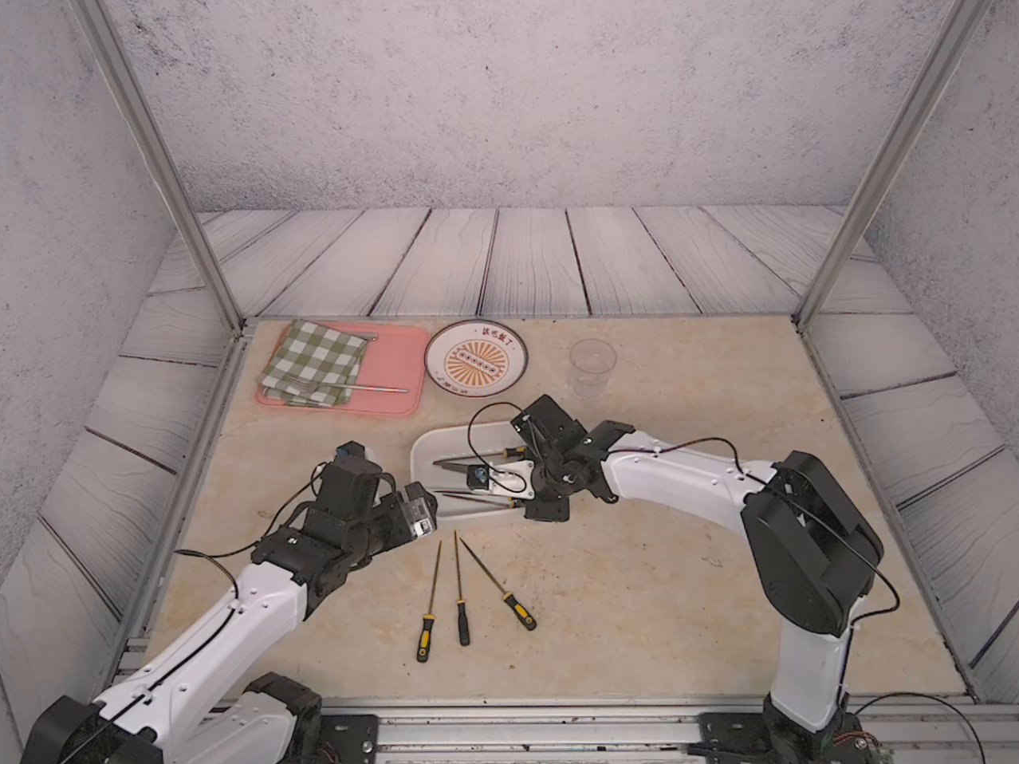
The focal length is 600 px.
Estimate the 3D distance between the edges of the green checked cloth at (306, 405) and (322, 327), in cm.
17.1
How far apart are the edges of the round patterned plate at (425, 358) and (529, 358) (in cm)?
20.1
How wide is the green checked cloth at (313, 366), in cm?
18.0
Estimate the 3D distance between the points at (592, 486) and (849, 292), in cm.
77.7
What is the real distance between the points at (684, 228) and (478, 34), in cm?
50.8
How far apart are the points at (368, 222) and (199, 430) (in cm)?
49.8
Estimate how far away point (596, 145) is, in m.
0.992
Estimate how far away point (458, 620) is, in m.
0.840
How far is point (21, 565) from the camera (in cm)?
70.1
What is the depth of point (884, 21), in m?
0.850
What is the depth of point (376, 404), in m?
1.097
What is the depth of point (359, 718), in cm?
76.2
